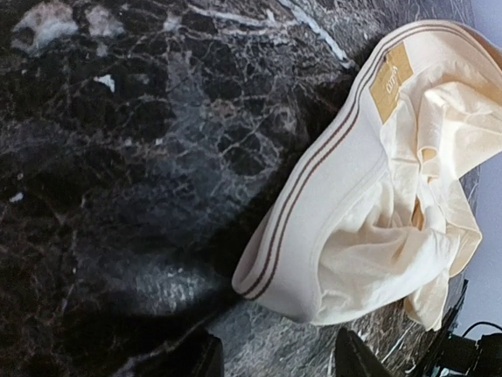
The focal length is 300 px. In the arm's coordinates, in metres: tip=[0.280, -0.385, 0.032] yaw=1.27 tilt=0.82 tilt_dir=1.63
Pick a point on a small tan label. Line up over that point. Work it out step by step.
Small tan label: pixel (395, 72)
Going straight down, the gripper lands at: (245, 325)
Error right in the image ~ 0.100 m
Error up in the image ~ 0.106 m
Image right, in the arm's axes = (cos(yaw), sin(yaw)) = (cos(1.27), sin(1.27)) = (0.296, 0.955)
Image up, in the arm's axes = (-sin(yaw), cos(yaw)) = (-0.955, 0.296)
Move = error right * image right + error up * image up = 0.100 * (0.296, 0.955) + 0.106 * (-0.955, 0.296) = (-0.072, 0.127) m
Goal = tip + move = (0.280, -0.385) + (-0.072, 0.127) = (0.208, -0.258) m
Length of the move = sqrt((-0.072)**2 + 0.127**2) = 0.146 m
Already lined up (within 0.02 m)? 0.146 >= 0.02, so no
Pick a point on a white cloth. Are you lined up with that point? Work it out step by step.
White cloth: pixel (370, 226)
Going straight down, the gripper lands at: (245, 325)
Error right in the image ~ 0.062 m
Error up in the image ~ 0.029 m
Image right, in the arm's axes = (cos(yaw), sin(yaw)) = (cos(1.27), sin(1.27)) = (0.296, 0.955)
Image up, in the arm's axes = (-sin(yaw), cos(yaw)) = (-0.955, 0.296)
Move = error right * image right + error up * image up = 0.062 * (0.296, 0.955) + 0.029 * (-0.955, 0.296) = (-0.009, 0.068) m
Goal = tip + move = (0.280, -0.385) + (-0.009, 0.068) = (0.271, -0.317) m
Length of the move = sqrt((-0.009)**2 + 0.068**2) = 0.069 m
Lined up (within 0.02 m)? 0.069 >= 0.02, so no
